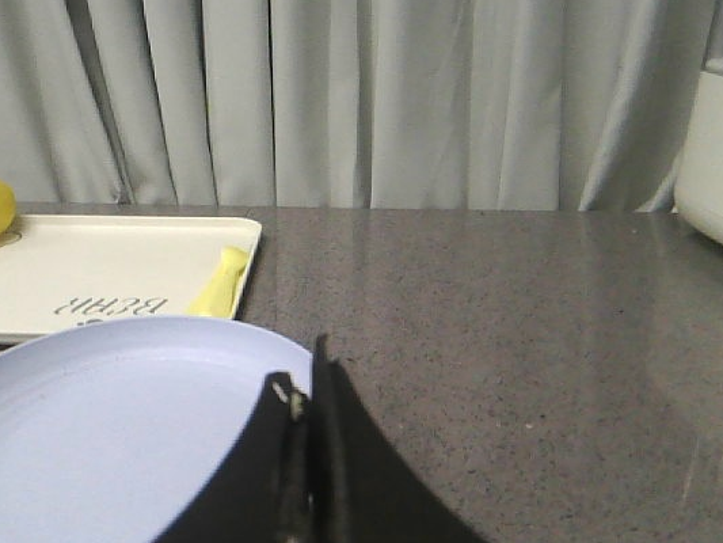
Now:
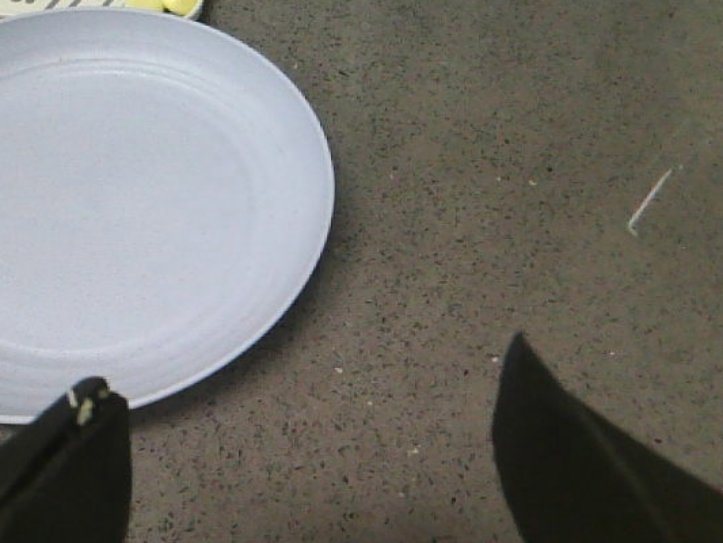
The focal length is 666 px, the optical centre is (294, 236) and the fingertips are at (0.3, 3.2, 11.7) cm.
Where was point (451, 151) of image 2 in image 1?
[451, 407]
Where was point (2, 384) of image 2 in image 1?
out of view
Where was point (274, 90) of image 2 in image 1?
[293, 361]
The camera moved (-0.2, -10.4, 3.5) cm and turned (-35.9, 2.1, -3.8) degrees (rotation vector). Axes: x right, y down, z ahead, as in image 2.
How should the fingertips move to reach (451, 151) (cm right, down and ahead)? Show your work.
Same point in image 1: (451, 407)
Lens distortion: small
With the camera's turn undone = (451, 407) rotated by (35.9, -2.1, 3.8) degrees = (432, -16)
Disparity in y = -16 − 151 = -167 px
Pixels from centre = -16 − 236 = -252 px
Depth = (focal length × move down − pixels from centre × move ahead) / disparity = (666 × (-10.4) − (-252) × 3.5) / (-167) = (-6926.4 − (-882)) / (-167) = -6044.4 / (-167) = 36.2 cm
Right of the camera = (x − centre x) × depth / focal length = (451 − 294) × 36.2 / 666 = 8.5 cm
Down from the camera = (y − centre y) × depth / focal length = (151 − 236) × 36.2 / 666 = -4.6 cm
Offset = (right, down, depth) − fingertips = (8.5, -4.6, 36.2) − (0.3, 3.2, 11.7) = (8.2, -7.8, 24.5) cm
Would the fingertips close on that exact spot? no
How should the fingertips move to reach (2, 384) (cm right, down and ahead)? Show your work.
Same point in image 1: out of view, so can't triangulate
Depth by eye ≈ 25.9 cm
Right of the camera ≈ -11.2 cm
Down from the camera ≈ 5.7 cm
Offset = (right, down, depth) − fingertips = (-11.2, 5.7, 25.9) − (0.3, 3.2, 11.7) = (-11.5, 2.5, 14.2) cm
Would the fingertips close on that exact spot? no
